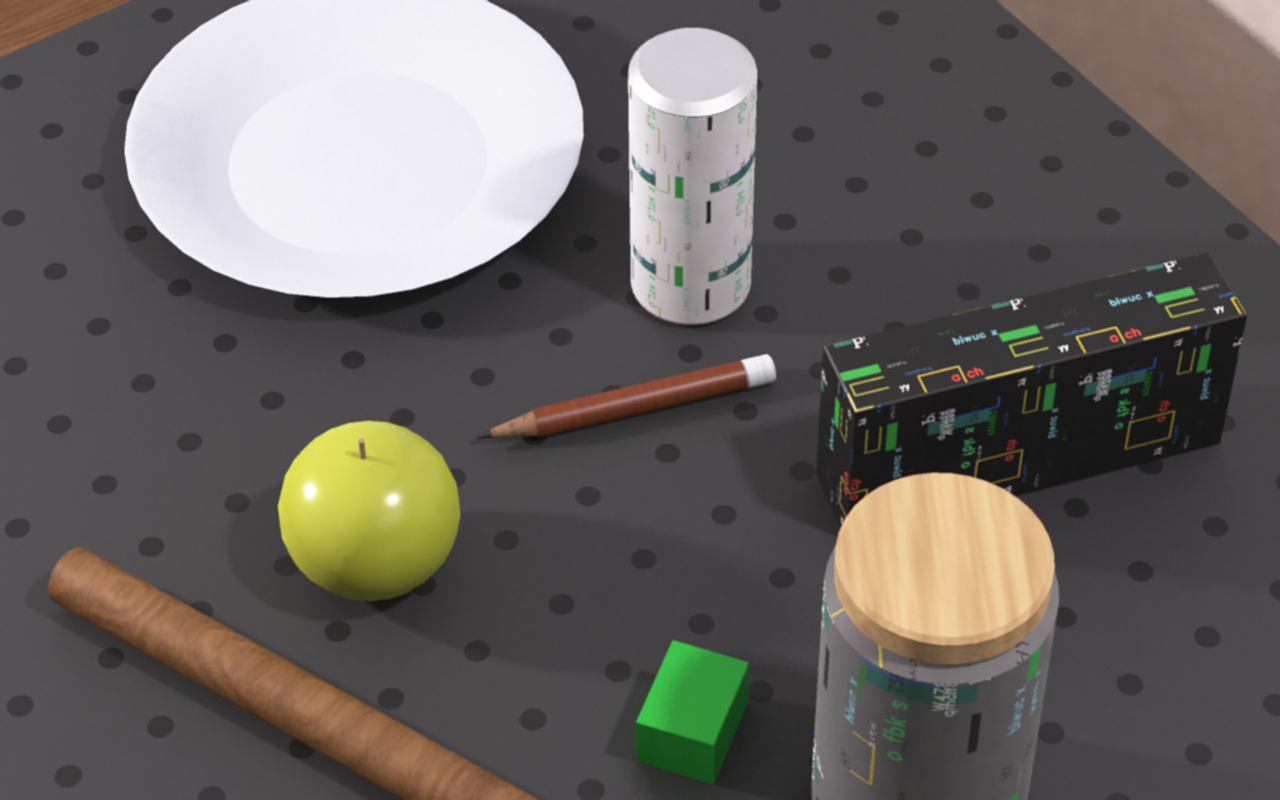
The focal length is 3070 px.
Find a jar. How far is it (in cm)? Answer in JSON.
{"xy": [934, 645], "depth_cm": 104.7}
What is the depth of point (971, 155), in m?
1.418
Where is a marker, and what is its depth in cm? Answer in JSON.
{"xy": [638, 399], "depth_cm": 130.7}
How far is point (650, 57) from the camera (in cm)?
126.7
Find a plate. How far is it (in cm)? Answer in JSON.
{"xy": [353, 141], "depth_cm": 142.1}
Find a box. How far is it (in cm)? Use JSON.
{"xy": [1035, 385], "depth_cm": 123.2}
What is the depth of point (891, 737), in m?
1.089
